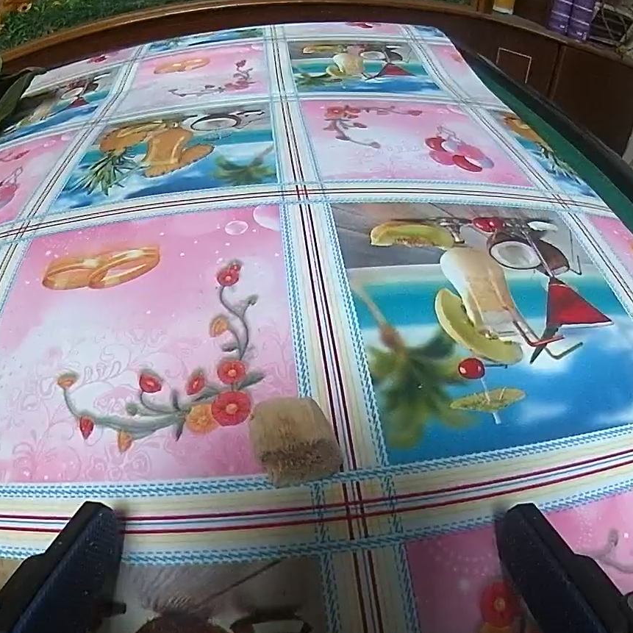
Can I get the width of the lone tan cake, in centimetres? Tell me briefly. I'd put it at 1.9 cm.
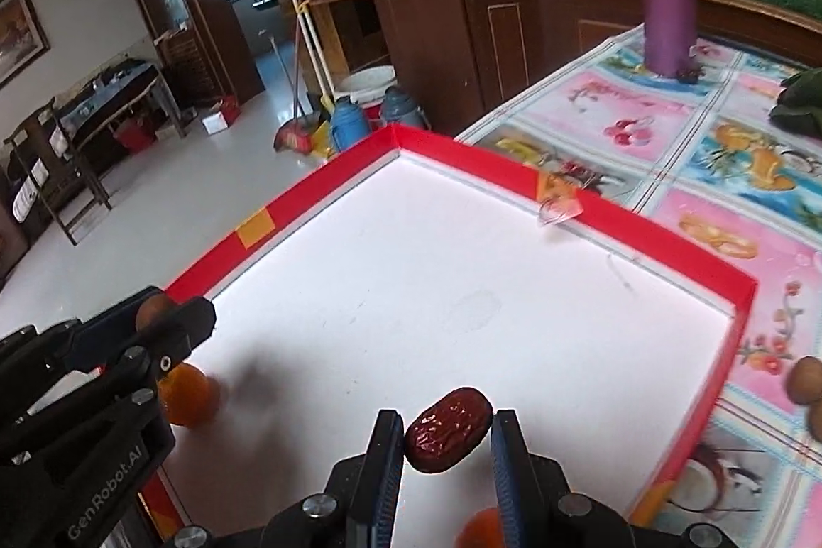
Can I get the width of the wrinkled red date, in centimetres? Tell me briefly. I'd put it at 1.7 cm.
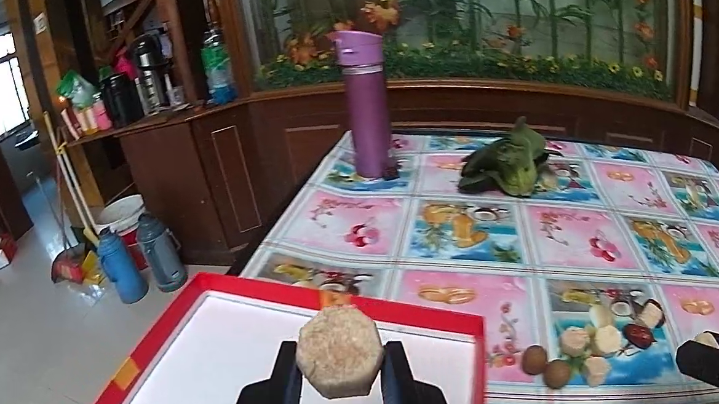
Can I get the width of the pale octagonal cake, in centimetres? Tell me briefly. I'd put it at 2.5 cm.
